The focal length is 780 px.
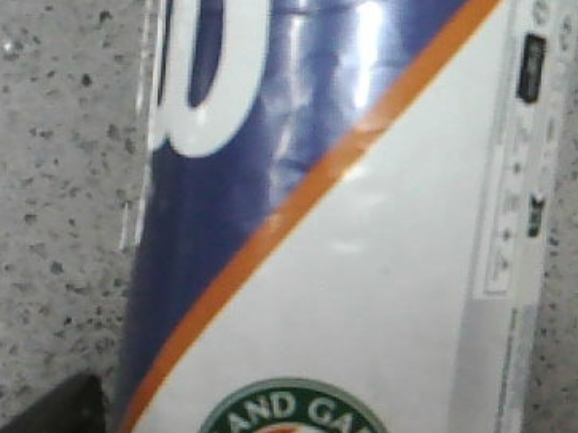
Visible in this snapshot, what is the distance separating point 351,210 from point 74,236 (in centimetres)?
9.1

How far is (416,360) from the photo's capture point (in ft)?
0.316

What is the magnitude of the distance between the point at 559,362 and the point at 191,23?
147 millimetres

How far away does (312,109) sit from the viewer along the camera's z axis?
0.092m

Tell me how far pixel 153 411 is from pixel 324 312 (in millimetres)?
26

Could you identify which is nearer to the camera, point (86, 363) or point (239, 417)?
point (239, 417)

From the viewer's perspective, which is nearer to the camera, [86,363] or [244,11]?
[244,11]

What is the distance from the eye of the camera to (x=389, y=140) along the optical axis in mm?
92

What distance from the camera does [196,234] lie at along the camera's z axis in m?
0.097

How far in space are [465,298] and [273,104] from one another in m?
0.034

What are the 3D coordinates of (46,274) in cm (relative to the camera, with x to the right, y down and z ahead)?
(-4.9, 1.2, 16.6)

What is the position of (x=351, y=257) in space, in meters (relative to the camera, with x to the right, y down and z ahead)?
(0.007, 0.005, 0.093)

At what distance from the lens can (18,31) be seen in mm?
160

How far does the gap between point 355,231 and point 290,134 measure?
0.045 ft

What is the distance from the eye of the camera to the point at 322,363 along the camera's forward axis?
94mm

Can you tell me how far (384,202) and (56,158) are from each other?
9.3 centimetres

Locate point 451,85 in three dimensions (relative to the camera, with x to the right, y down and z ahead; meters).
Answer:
(0.019, -0.016, 0.093)

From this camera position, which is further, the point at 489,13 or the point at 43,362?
the point at 43,362

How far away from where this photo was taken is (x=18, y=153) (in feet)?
0.534

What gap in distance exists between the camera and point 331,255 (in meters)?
0.093

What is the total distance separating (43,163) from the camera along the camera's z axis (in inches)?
6.47
